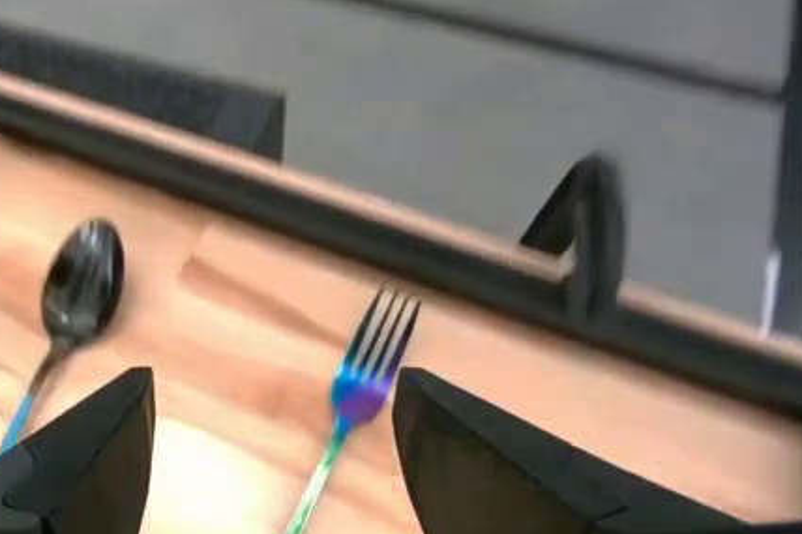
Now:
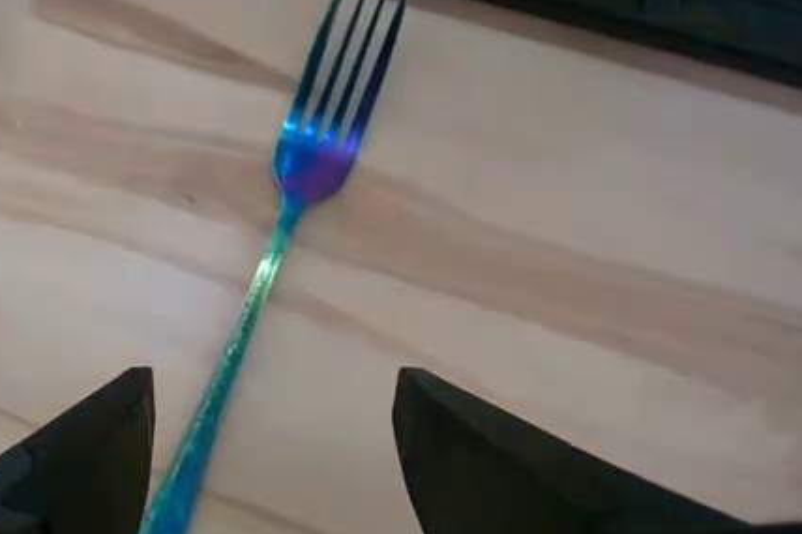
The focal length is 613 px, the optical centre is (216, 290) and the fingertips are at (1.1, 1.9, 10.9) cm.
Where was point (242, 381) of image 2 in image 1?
out of view
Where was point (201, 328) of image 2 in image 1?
[273, 506]
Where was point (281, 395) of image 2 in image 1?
out of view
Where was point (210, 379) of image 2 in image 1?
out of view
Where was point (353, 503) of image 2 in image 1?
out of view
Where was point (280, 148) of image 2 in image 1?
[335, 386]
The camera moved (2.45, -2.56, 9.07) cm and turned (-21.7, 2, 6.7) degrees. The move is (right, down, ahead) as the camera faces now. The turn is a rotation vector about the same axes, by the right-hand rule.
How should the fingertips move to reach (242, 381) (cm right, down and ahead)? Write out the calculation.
Same point in image 1: out of view, so can't triangulate
Estimated depth ≈ 18.2 cm
Right of the camera = (x − centre x) × depth ÷ focal length = (242 − 216) × 18.2 ÷ 613 = 0.8 cm
Down from the camera = (y − centre y) × depth ÷ focal length = (381 − 290) × 18.2 ÷ 613 = 2.7 cm
Offset = (right, down, depth) − fingertips = (0.8, 2.7, 18.2) − (1.1, 1.9, 10.9) = (-0.3, 0.8, 7.3) cm
Between the fingers? no
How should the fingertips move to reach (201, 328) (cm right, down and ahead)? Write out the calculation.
Same point in image 1: (273, 506)
Lens distortion: small
Corrected for the turn = (273, 506) rotated by (21.7, -2, -6.7) degrees = (259, 259)
Shift in y = 259 − 328 = -69 px
Pixels from centre = 259 − 290 = -31 px
Depth = (focal length × move down − pixels from centre × move ahead) ÷ shift = (613 × (-2.56) − (-31) × 9.07) ÷ (-69) = (-1569.28 − (-281.17)) ÷ (-69) = -1288.11 ÷ (-69) = 18.7 cm
Right of the camera = (x − centre x) × depth ÷ focal length = (201 − 216) × 18.7 ÷ 613 = -0.5 cm
Down from the camera = (y − centre y) × depth ÷ focal length = (328 − 290) × 18.7 ÷ 613 = 1.2 cm
Offset = (right, down, depth) − fingertips = (-0.5, 1.2, 18.7) − (1.1, 1.9, 10.9) = (-1.6, -0.7, 7.8) cm
Between the fingers? no
